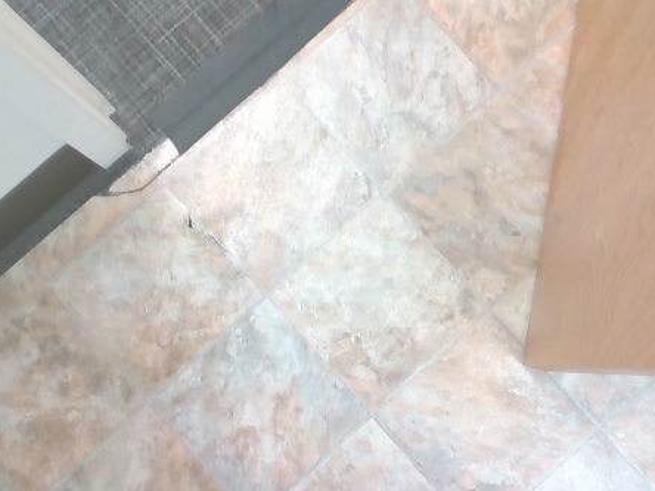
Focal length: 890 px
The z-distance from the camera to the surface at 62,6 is 1.3 metres.
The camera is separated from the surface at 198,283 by 1.2 metres.
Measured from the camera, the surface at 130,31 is 1.3 metres away.
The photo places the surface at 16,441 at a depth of 1.2 metres.
